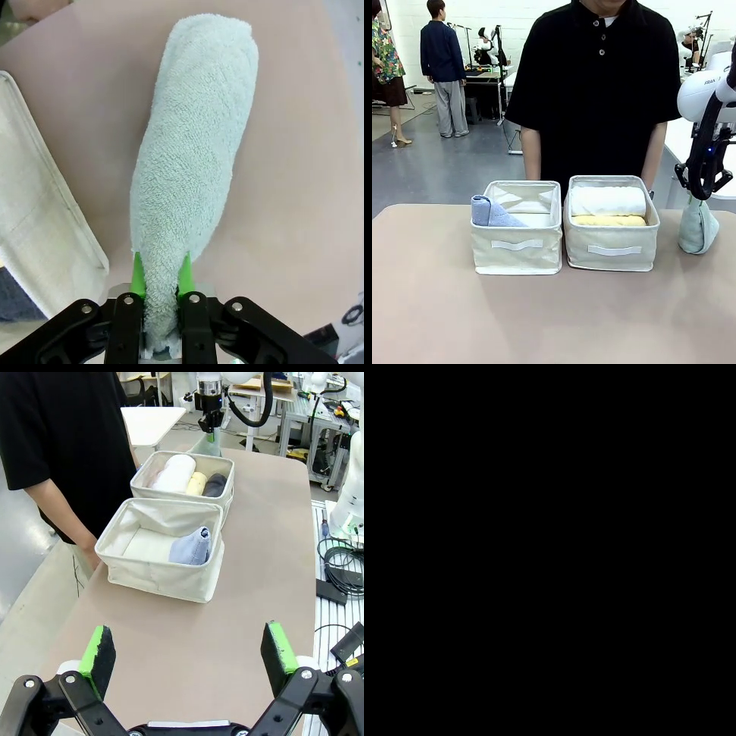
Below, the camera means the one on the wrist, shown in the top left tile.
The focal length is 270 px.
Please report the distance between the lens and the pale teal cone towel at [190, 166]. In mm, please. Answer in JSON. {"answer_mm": 150}
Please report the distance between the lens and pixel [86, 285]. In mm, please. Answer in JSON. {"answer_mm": 251}
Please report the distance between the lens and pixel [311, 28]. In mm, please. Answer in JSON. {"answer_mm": 244}
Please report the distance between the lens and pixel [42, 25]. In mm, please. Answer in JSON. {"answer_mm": 222}
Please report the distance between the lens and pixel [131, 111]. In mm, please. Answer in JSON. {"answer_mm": 265}
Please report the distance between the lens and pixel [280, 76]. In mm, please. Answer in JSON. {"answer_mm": 262}
